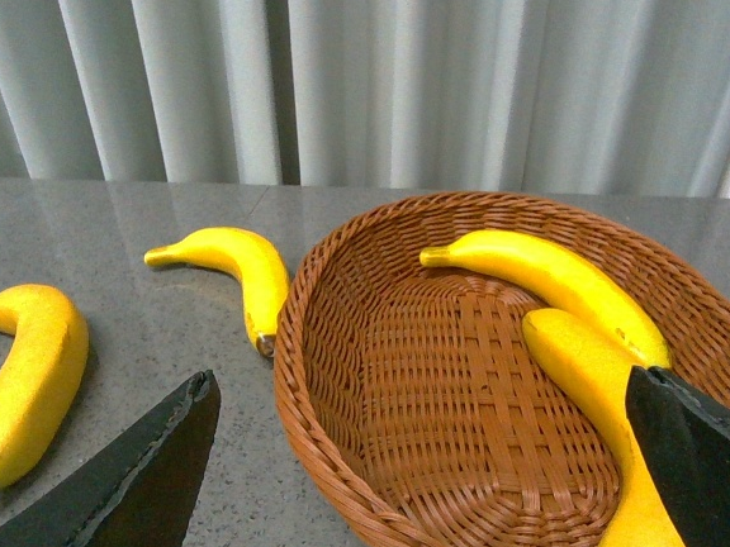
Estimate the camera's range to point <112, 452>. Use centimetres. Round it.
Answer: 8
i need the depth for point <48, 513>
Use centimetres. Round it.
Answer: 6
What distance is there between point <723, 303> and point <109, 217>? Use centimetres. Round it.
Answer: 56
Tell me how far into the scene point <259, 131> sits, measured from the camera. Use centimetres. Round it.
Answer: 61
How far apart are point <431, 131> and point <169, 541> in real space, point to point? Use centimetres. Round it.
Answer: 60
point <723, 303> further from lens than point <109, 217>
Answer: no
